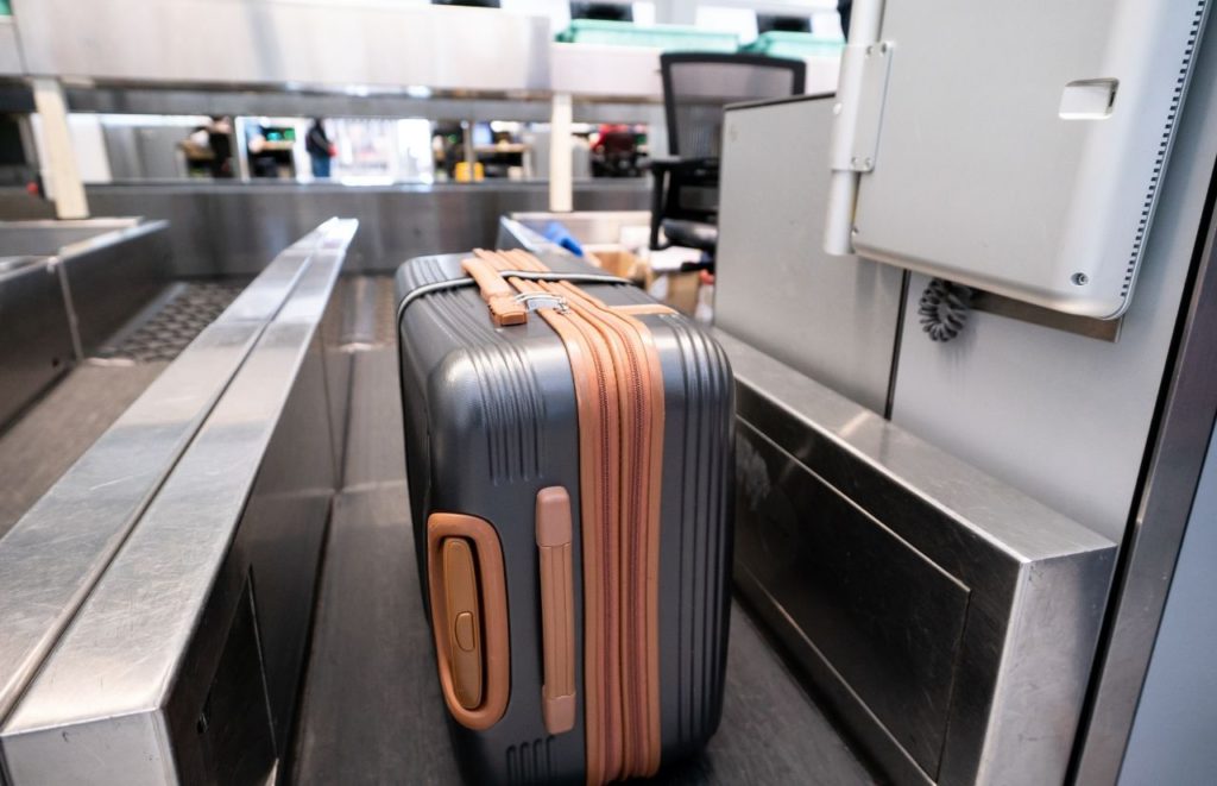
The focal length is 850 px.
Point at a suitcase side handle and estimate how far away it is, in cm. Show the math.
Pixel: (556, 608)
Edges: (554, 485), (559, 731)
Apparent size = sqrt((559 - 554)^2 + (731 - 485)^2) = 246 px
Real size: about 22.0 cm
Depth = focal length * real size / apparent size = 850 * 22.0 / 246 = 76.0 cm
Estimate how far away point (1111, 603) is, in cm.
76.9
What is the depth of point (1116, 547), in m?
0.75
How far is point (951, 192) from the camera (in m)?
0.80
